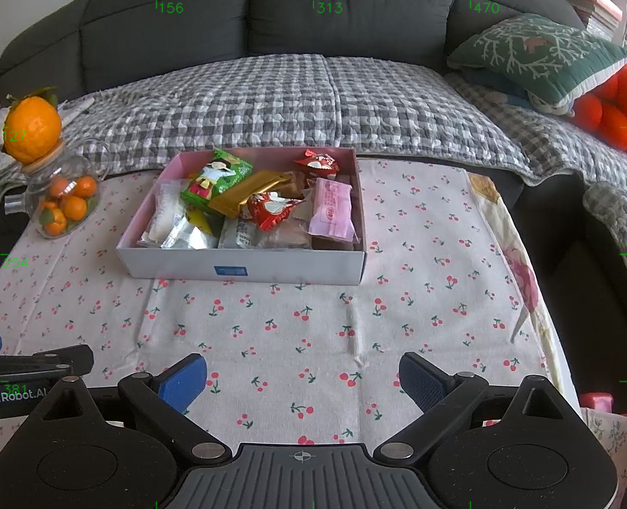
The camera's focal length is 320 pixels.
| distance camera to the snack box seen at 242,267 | 29.5 centimetres |
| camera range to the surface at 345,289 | 30.6 centimetres |
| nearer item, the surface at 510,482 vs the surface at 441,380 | the surface at 510,482 |
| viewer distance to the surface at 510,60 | 51.6 centimetres |
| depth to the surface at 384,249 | 34.4 centimetres |
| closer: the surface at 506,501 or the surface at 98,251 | the surface at 506,501 |
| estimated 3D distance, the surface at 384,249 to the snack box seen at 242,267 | 15.2 centimetres |
